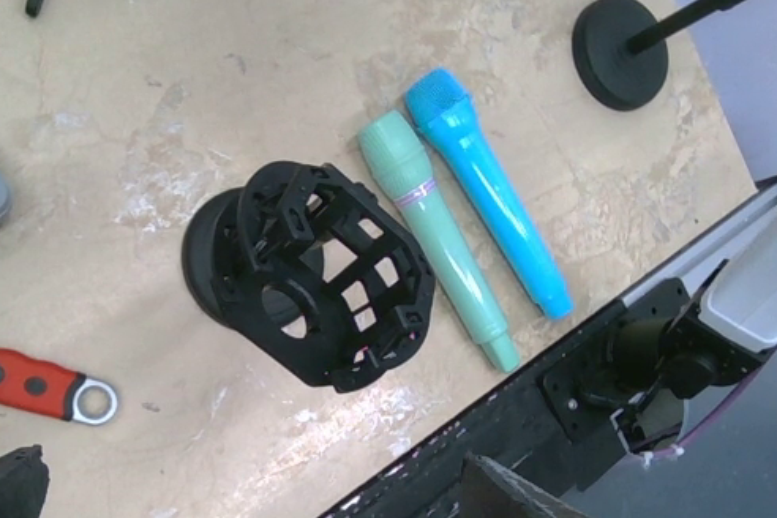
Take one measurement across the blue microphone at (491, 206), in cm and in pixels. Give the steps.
Actual span ~ 23.2 cm
Endpoints: (425, 76), (549, 318)
Apparent span = sqrt((549 - 425)**2 + (318 - 76)**2) = 272 px
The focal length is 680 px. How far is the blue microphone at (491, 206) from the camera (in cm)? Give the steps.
Distance = focal length * actual span / apparent span = 680 * 23.2 / 272 = 58.0 cm
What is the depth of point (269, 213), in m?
0.28
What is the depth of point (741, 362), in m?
0.50
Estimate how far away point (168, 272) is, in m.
0.50
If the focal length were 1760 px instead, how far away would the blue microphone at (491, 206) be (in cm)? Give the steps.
Distance = focal length * actual span / apparent span = 1760 * 23.2 / 272 = 150.1 cm
